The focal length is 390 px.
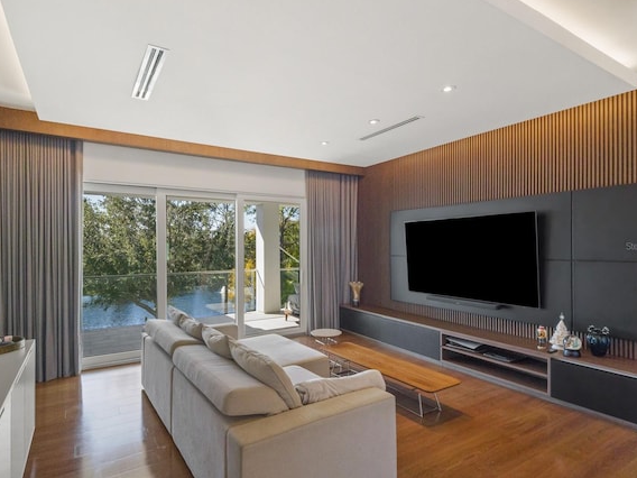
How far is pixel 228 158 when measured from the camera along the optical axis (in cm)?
506

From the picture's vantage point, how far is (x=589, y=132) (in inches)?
140

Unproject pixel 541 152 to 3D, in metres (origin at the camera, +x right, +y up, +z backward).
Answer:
(2.23, 0.87, -3.94)

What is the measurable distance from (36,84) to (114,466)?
9.26 ft

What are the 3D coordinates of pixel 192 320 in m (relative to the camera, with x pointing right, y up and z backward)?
(-1.02, -0.66, -3.08)

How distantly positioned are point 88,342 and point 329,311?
3.32m

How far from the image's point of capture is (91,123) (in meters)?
3.88

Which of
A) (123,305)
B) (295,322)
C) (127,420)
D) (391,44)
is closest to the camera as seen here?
(391,44)

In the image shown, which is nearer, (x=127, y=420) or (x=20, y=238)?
(x=127, y=420)

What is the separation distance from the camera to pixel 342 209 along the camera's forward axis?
6.26m

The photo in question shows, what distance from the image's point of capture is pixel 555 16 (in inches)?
99.0

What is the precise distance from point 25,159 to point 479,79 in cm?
430

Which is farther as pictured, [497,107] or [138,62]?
[497,107]

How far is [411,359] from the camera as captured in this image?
4702mm

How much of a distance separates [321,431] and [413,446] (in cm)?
113

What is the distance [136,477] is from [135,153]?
352 centimetres

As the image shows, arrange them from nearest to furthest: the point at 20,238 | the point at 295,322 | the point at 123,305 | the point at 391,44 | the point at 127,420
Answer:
1. the point at 391,44
2. the point at 127,420
3. the point at 20,238
4. the point at 123,305
5. the point at 295,322

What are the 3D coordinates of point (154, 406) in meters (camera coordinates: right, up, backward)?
(-1.37, -1.40, -3.17)

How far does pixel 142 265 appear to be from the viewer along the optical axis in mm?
4614

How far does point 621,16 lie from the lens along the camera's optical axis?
8.19ft

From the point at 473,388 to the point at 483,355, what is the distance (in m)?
0.43

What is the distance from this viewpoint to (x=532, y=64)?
2.69 meters

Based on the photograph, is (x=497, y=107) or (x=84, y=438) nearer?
(x=84, y=438)
